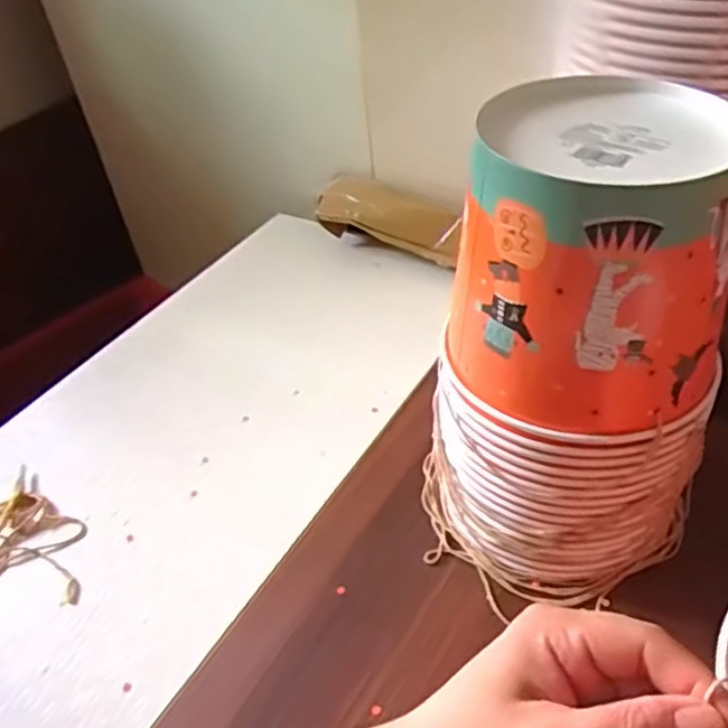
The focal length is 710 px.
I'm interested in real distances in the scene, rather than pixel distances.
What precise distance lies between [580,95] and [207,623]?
378mm

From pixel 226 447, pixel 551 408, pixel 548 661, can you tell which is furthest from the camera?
pixel 226 447

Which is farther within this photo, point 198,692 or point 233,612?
point 233,612

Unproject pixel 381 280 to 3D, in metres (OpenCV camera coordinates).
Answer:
(0.020, -0.085, 0.761)

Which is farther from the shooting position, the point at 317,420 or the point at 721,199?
the point at 317,420

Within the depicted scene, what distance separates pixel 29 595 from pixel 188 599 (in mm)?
105

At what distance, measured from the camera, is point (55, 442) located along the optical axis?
1.903 ft

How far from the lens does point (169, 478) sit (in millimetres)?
540

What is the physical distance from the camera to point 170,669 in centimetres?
42.1

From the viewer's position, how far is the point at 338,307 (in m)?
0.735

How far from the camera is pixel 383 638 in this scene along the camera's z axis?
0.427 meters

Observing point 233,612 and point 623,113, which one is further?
point 233,612

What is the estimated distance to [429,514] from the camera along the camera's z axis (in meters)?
0.496

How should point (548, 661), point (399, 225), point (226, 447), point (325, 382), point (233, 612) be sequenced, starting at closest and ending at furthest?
point (548, 661) < point (233, 612) < point (226, 447) < point (325, 382) < point (399, 225)

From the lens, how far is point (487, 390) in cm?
39.1

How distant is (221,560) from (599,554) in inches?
9.79

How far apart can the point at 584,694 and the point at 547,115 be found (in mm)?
284

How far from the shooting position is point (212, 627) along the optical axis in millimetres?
440

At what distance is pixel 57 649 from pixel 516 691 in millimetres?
321

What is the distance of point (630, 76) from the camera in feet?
1.348

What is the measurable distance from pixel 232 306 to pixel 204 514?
0.262 m

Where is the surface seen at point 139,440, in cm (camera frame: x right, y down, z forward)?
(-17.4, 6.2, 56.8)

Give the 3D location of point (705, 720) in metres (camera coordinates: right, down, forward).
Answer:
(0.108, 0.113, 0.209)
